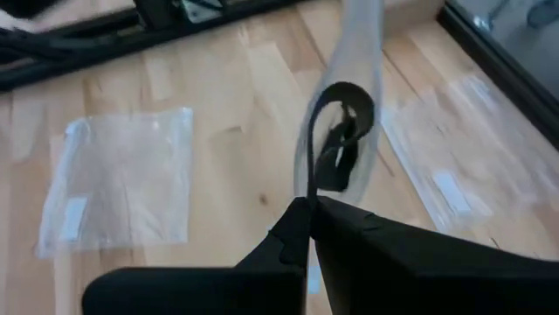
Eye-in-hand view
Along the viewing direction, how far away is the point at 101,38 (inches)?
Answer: That's 15.0 inches.
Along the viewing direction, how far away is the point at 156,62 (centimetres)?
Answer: Somewhere near 39.0 centimetres.
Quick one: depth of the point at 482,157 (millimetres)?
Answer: Somewhere near 309 millimetres.
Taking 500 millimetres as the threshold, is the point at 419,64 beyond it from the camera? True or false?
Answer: false
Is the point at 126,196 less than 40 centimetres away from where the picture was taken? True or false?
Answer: true
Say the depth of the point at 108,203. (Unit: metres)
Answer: Approximately 0.302 metres.
